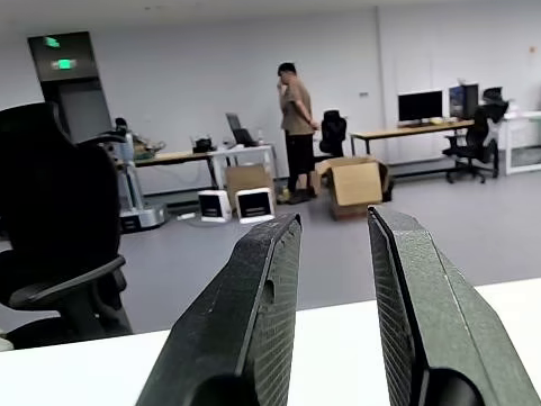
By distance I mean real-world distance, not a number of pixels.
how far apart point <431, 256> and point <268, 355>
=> around 3.7cm
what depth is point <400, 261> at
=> around 6.5cm
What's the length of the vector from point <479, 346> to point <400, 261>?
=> around 2.0cm
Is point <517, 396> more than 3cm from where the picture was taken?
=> yep
